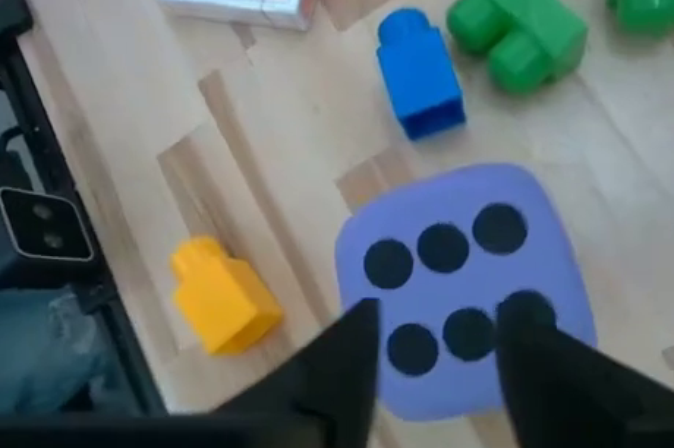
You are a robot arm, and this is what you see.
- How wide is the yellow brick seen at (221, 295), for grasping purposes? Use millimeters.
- Something like 39 mm.
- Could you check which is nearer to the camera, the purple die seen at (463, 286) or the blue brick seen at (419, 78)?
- Should be the purple die.
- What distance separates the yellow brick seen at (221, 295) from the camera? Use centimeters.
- Close to 22.4 cm.
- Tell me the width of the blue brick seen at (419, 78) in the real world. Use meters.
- The blue brick seen at (419, 78): about 0.032 m.
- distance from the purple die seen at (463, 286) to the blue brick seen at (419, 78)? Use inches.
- ~4.4 in
